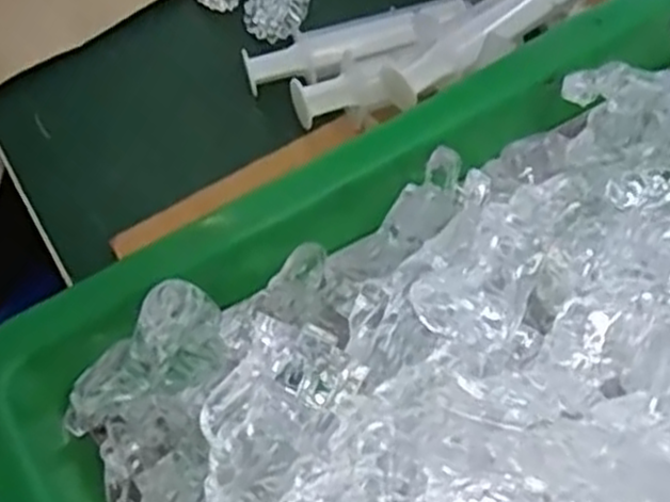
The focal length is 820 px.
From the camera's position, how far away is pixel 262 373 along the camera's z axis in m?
0.22

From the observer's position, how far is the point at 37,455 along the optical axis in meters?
0.26

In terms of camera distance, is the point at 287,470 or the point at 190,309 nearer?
the point at 287,470

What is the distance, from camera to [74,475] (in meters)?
0.26

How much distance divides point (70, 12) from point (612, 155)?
13.05 inches

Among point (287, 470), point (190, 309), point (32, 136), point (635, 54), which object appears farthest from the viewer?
point (32, 136)

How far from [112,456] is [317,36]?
19.1cm

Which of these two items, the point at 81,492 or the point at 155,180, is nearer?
the point at 81,492

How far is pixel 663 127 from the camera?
0.25 metres

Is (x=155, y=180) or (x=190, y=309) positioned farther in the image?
(x=155, y=180)

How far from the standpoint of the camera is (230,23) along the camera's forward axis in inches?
14.86

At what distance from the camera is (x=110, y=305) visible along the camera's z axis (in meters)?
0.24

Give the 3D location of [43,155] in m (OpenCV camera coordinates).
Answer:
(-0.130, -0.043, 0.364)

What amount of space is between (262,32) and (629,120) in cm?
17.7

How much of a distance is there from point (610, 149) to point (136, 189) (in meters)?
0.21

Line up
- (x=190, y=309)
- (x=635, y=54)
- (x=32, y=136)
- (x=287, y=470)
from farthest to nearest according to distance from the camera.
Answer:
1. (x=32, y=136)
2. (x=635, y=54)
3. (x=190, y=309)
4. (x=287, y=470)

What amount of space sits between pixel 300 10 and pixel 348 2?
27 mm

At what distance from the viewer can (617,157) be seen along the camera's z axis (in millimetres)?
252

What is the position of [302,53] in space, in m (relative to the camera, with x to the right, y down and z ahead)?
(-0.014, -0.085, 0.350)

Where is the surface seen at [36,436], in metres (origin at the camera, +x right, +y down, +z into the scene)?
(-0.093, 0.058, 0.258)

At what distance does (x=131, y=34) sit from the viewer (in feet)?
1.24

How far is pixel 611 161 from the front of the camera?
0.25 metres
